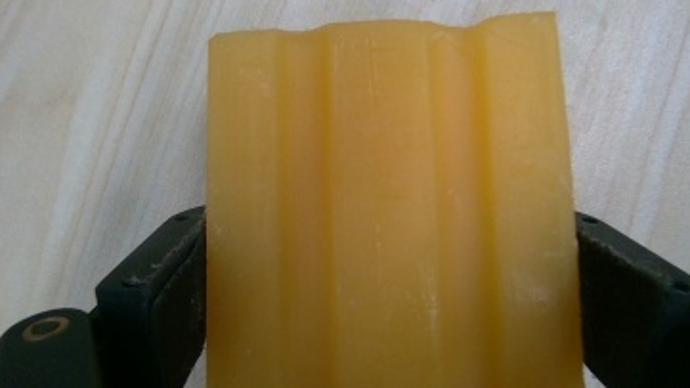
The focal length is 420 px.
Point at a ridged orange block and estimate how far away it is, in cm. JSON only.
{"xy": [394, 323], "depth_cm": 6.9}
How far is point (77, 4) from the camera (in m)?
0.123
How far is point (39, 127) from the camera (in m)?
0.121
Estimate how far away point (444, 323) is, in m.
0.071
